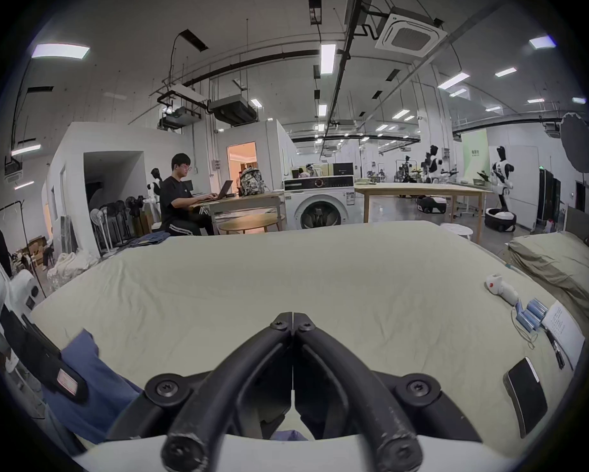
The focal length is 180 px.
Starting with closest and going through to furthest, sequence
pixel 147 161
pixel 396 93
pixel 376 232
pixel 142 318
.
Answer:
pixel 142 318
pixel 376 232
pixel 147 161
pixel 396 93

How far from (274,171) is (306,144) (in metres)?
2.826

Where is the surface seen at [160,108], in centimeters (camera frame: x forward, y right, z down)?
(392.2, -444.7, -424.2)

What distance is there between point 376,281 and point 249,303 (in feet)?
1.142

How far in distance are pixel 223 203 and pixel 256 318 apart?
153.0 cm

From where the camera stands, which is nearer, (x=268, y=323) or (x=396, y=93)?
(x=268, y=323)

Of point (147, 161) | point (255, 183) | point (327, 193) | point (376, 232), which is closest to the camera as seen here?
point (376, 232)

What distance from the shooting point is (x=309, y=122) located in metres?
7.725

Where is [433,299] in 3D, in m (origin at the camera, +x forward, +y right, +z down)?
(0.346, 0.343, 0.157)

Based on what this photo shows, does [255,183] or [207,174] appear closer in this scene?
[255,183]

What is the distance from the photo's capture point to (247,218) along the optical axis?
6.902 feet

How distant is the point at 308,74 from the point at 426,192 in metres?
7.278

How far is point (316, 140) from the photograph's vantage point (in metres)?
7.637

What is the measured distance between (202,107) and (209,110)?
26.4cm

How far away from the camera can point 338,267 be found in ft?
1.892

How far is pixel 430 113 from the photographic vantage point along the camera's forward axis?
413.8 centimetres

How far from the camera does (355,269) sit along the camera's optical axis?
54.8cm

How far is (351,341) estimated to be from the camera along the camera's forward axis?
29.7 cm

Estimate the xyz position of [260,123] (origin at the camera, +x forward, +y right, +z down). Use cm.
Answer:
(567.0, -120.3, -402.8)

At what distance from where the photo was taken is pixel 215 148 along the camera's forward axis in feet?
19.103

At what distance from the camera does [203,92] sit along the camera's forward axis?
14.343 ft

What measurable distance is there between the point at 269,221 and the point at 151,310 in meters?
1.543

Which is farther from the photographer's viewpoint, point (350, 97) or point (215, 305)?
point (350, 97)
